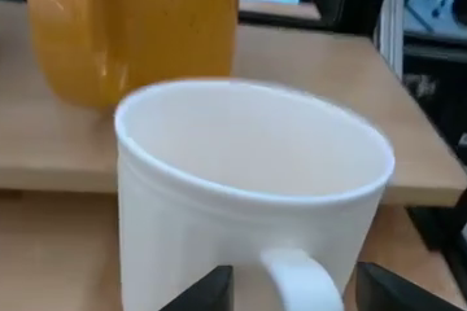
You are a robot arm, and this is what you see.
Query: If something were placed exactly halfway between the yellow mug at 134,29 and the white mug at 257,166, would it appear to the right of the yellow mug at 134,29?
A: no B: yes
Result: B
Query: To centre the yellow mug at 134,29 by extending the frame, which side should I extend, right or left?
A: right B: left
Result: B
